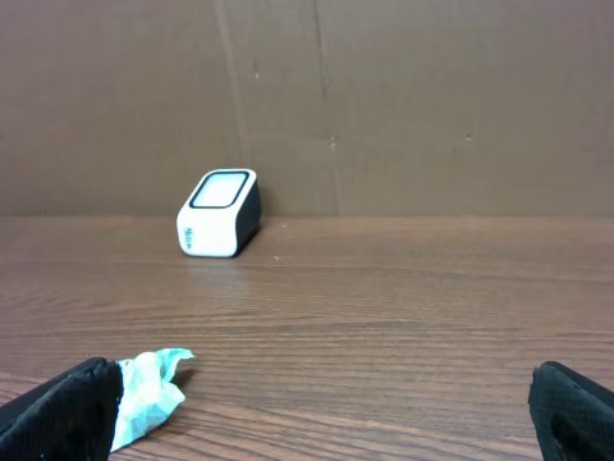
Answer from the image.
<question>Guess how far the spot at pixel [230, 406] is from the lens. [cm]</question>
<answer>about 33.6 centimeters</answer>
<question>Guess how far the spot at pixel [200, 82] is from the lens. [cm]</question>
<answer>about 64.3 centimeters</answer>
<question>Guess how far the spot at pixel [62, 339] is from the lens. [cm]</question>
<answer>about 45.3 centimeters</answer>
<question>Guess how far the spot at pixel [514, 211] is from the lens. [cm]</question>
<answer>about 57.5 centimeters</answer>
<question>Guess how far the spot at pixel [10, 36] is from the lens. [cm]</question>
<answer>about 72.5 centimeters</answer>
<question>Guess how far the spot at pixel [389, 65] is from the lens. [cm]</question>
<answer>about 54.4 centimeters</answer>
